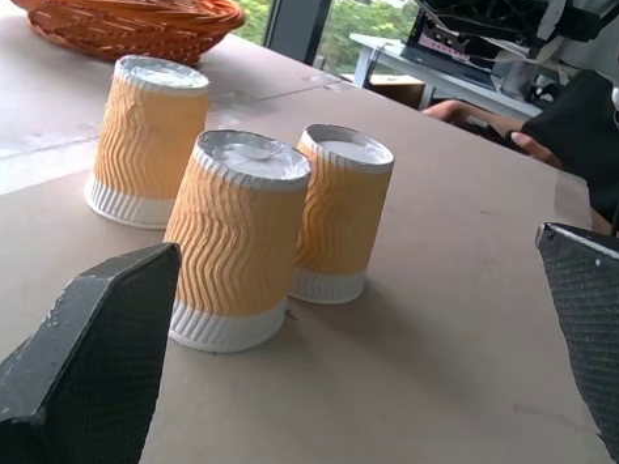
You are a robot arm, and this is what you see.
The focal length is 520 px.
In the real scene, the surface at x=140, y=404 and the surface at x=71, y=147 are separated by 310 millimetres, point to point.
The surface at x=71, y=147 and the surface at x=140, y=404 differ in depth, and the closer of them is the surface at x=140, y=404.
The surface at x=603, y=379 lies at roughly 79 millimetres from the camera.
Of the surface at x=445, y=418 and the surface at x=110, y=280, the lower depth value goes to the surface at x=110, y=280.
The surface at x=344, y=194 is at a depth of 258 millimetres.
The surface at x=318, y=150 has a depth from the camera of 256 millimetres.
